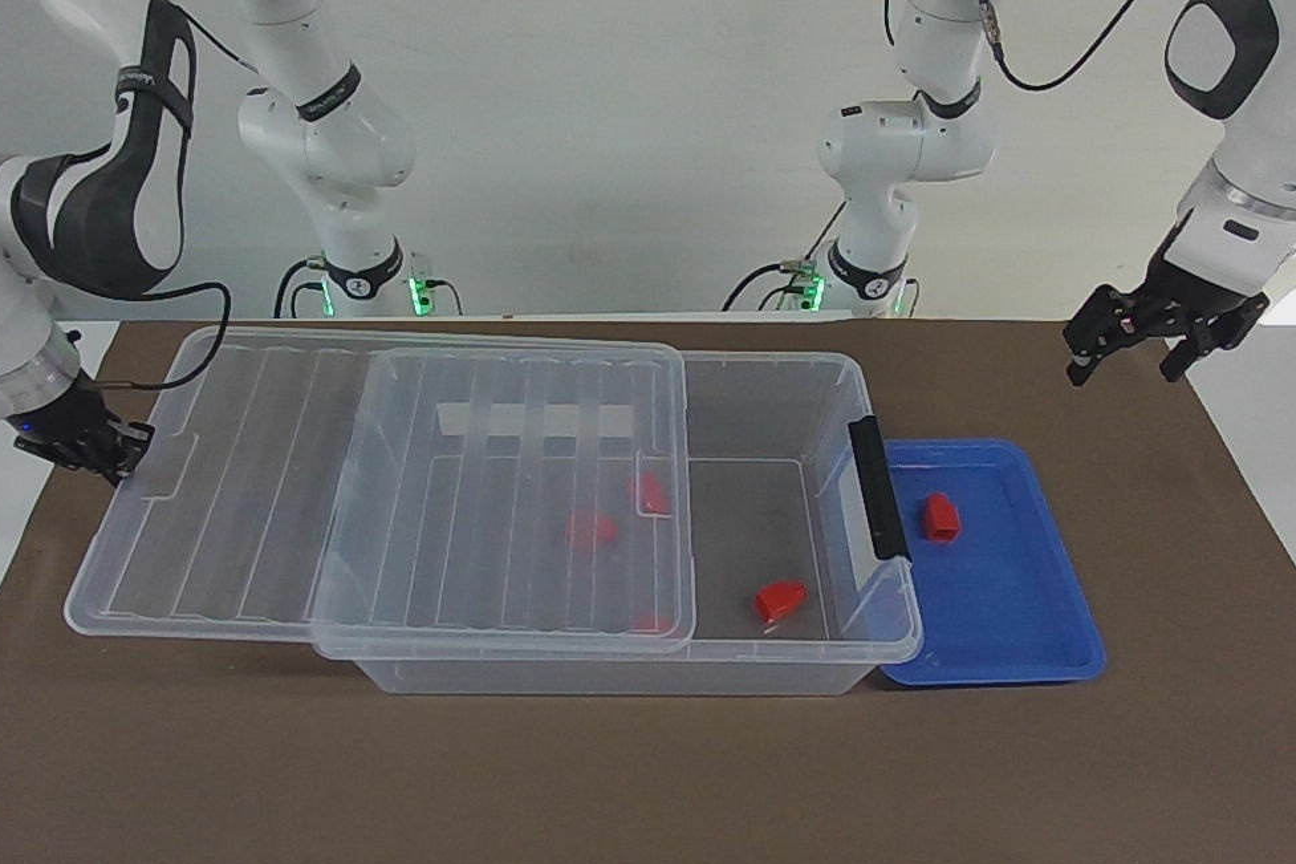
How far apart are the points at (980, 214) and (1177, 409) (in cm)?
85.6
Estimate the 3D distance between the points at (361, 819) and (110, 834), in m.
0.246
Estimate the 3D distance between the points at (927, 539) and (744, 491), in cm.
23.5
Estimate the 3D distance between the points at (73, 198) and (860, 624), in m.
0.843
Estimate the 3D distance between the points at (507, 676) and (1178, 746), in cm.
73.6
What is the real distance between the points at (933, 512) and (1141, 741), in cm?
32.9
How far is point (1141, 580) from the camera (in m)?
1.004
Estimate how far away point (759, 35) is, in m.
1.523
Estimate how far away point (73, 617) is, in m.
0.741
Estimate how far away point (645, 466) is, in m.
0.885
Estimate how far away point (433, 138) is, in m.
1.668
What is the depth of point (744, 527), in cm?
103.7
